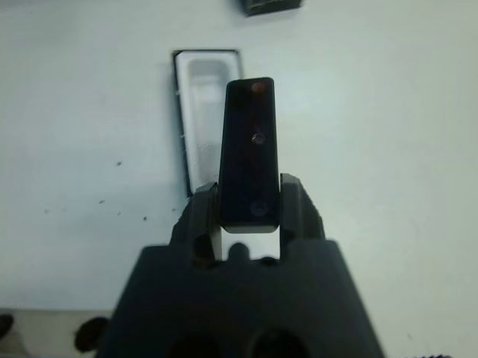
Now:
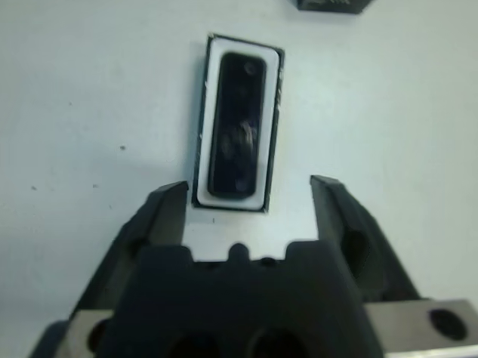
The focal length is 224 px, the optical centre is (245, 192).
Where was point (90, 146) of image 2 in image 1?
[89, 170]
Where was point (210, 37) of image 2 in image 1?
[174, 54]
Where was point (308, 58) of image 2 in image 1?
[264, 54]
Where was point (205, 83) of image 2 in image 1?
[178, 92]
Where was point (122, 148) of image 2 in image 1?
[119, 163]
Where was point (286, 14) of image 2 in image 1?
[236, 22]
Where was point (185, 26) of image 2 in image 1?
[151, 51]
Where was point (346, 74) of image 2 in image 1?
[302, 59]
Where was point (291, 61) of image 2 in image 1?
[250, 60]
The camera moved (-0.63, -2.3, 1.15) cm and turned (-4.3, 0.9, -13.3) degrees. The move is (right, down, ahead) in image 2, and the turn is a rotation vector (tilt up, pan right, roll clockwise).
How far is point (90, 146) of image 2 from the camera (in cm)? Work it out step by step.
Match in image 1: (89, 170)
Lens distortion: small
With the camera's turn undone = (89, 170) rotated by (4.3, -0.9, 13.3) degrees = (93, 116)
Shift in y = 116 - 146 = -30 px
Pixels from centre = 116 - 192 = -76 px
Depth = (focal length * move down - pixels from centre * move ahead) / shift = (224 * (-2.3) - (-76) * 1.15) / (-30) = (-515.2 - (-87.4)) / (-30) = -427.8 / (-30) = 14.3 cm
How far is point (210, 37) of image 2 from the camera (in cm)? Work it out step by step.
Match in image 1: (174, 54)
Lens distortion: small
With the camera's turn undone = (174, 54) rotated by (4.3, -0.9, 13.3) degrees = (204, 15)
Shift in y = 15 - 37 = -22 px
Pixels from centre = 15 - 192 = -177 px
Depth = (focal length * move down - pixels from centre * move ahead) / shift = (224 * (-2.3) - (-177) * 1.15) / (-22) = (-515.2 - (-203.55)) / (-22) = -311.65 / (-22) = 14.2 cm
